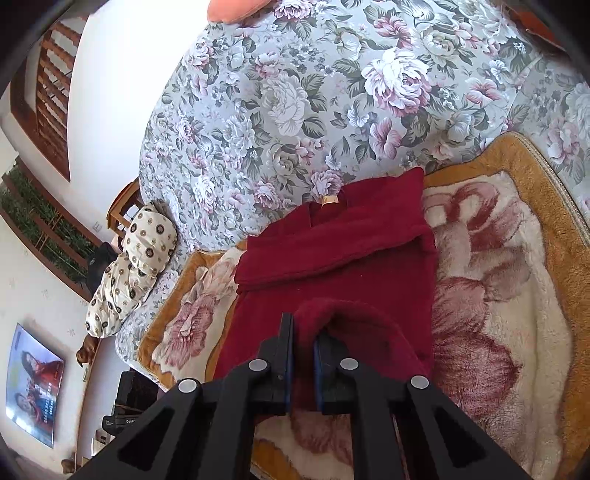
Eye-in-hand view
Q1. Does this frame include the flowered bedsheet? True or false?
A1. True

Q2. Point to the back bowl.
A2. No back bowl in view

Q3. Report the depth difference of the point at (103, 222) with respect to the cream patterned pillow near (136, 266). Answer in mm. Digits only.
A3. 768

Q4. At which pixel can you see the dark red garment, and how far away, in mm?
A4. (332, 251), 319 millimeters

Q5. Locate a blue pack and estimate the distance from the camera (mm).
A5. Not found

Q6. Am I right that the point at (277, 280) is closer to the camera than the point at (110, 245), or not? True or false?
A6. True

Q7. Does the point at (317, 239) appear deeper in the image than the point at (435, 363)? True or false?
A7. True

